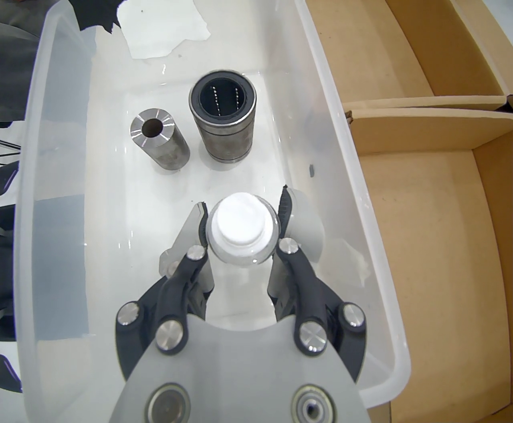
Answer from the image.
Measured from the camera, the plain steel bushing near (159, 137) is 16 cm away.
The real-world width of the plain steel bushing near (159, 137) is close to 3 cm.
